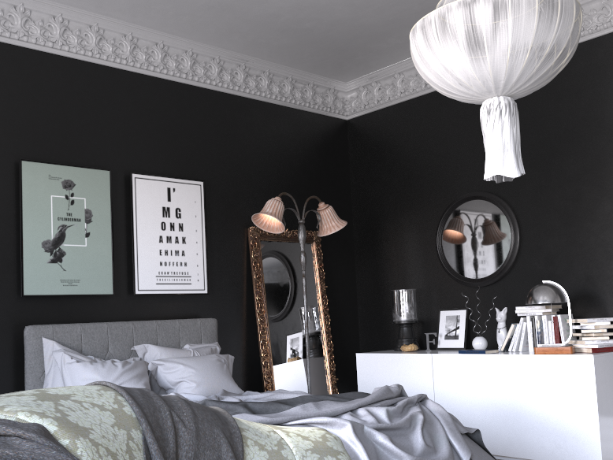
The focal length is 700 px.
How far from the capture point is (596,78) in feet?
20.1

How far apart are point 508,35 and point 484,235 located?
12.8ft

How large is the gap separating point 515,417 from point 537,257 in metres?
1.49

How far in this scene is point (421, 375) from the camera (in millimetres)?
6430

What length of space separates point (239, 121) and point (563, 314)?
3.53m

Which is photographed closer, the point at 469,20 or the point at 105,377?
the point at 469,20

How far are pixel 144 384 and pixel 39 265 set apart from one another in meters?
1.28

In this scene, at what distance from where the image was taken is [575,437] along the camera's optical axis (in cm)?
537

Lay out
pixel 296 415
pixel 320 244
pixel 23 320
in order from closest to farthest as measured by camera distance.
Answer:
pixel 296 415, pixel 23 320, pixel 320 244

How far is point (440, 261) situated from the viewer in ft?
23.3

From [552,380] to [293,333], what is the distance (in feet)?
8.37

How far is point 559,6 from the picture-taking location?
3071 millimetres

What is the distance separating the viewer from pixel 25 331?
16.9 feet

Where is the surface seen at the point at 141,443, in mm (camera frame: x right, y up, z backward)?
(-319, -412, -1321)

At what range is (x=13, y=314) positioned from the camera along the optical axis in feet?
17.1

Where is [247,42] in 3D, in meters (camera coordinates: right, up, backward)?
(-0.57, 1.79, -6.73)

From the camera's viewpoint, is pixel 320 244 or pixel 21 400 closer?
pixel 21 400

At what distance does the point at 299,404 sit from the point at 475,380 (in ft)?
7.81

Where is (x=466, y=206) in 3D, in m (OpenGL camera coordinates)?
(1.56, 0.22, -6.93)

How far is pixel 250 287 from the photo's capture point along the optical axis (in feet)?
22.5

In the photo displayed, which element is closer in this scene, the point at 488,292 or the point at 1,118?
the point at 1,118

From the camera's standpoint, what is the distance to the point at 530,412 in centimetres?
564

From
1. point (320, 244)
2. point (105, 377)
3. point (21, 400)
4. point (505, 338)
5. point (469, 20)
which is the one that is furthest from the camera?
point (320, 244)
